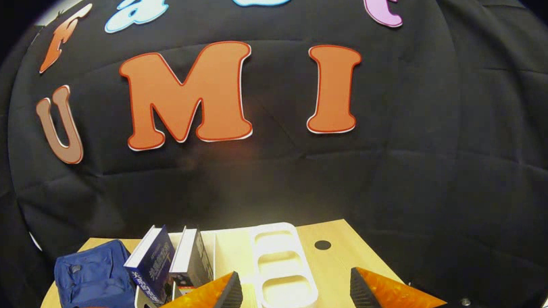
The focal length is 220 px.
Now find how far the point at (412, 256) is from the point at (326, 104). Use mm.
Somewhere around 795 mm.
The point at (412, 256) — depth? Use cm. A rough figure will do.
It's 70 cm away.
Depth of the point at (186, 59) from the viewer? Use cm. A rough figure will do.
48 cm.
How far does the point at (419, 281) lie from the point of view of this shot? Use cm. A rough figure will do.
The point at (419, 281) sits about 65 cm away.
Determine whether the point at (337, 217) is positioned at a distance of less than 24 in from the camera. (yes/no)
No
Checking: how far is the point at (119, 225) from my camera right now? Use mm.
Looks like 619 mm.
